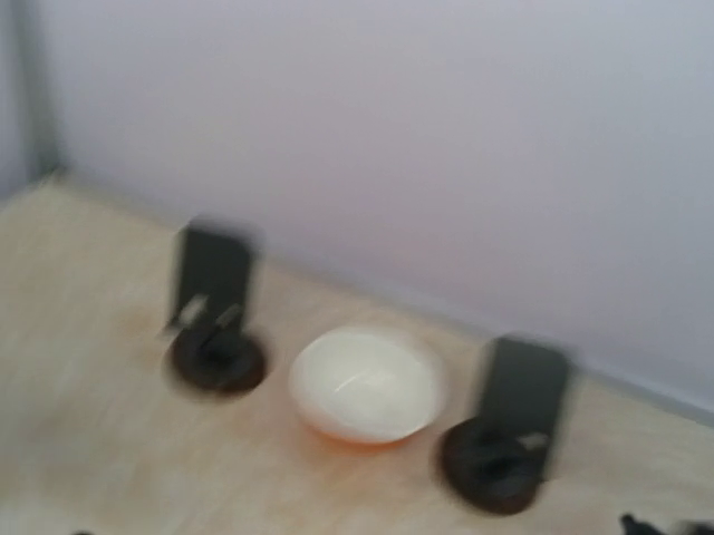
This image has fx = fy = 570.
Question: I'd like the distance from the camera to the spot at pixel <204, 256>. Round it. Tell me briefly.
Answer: About 45 centimeters from the camera.

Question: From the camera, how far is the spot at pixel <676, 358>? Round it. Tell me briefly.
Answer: I'd say 55 centimeters.

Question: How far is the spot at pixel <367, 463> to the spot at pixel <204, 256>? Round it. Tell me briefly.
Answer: Best guess: 21 centimeters.

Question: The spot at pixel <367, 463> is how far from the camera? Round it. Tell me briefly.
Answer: Depth: 44 centimeters.

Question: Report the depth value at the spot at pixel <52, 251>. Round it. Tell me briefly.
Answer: About 60 centimeters from the camera.

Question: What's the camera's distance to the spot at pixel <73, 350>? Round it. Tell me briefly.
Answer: Looks like 49 centimeters.

